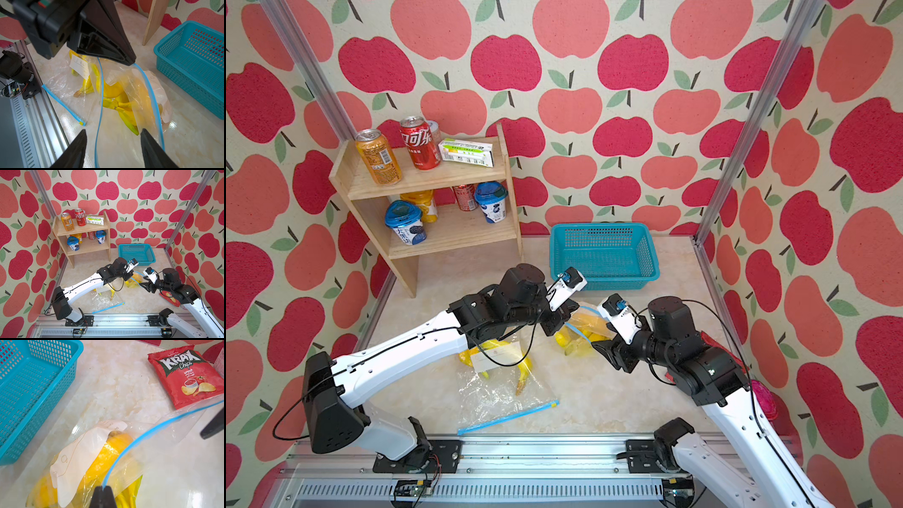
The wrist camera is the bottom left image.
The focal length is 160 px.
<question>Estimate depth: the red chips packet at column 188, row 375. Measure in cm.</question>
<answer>approx. 43.6 cm</answer>
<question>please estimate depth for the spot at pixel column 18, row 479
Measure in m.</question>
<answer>approx. 0.352 m</answer>
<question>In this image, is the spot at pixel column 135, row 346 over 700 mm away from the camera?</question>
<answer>no</answer>
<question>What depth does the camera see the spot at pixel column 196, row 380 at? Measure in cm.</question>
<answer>approx. 43.2 cm</answer>
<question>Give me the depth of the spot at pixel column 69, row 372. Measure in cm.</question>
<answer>approx. 39.0 cm</answer>
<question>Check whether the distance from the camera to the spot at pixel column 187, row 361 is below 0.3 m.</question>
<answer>no</answer>
